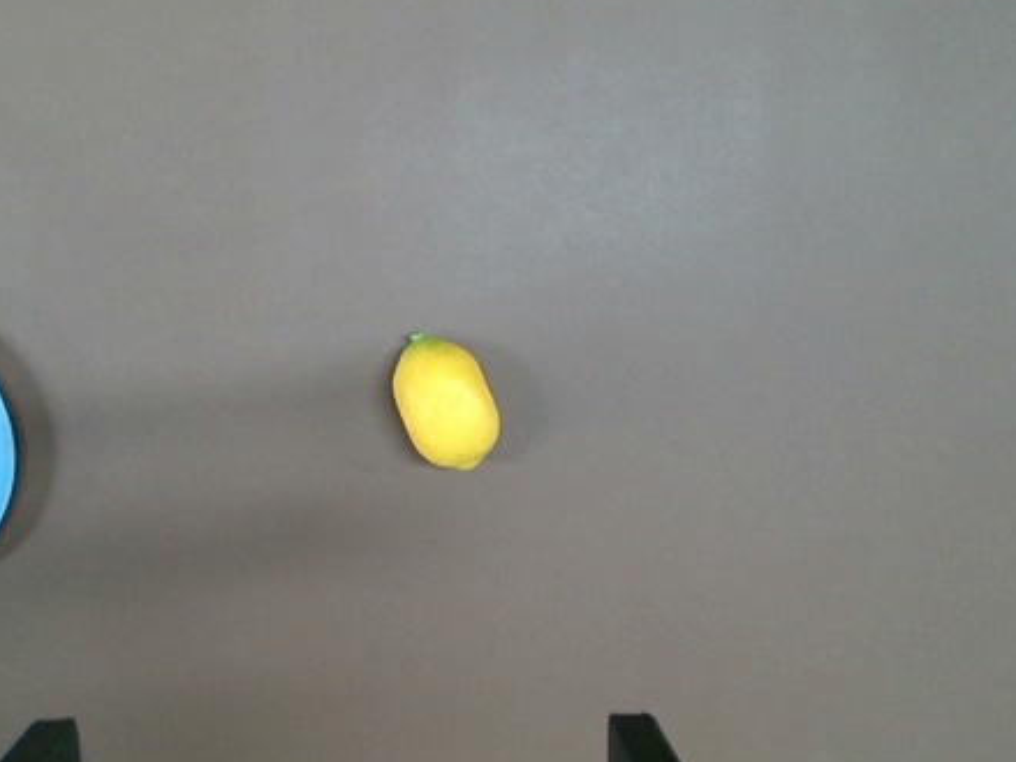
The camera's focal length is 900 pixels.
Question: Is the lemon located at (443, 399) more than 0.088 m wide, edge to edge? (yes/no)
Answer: no

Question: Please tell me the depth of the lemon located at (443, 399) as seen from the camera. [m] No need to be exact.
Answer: roughly 0.55 m

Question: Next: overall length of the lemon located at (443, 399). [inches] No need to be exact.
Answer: roughly 4 in

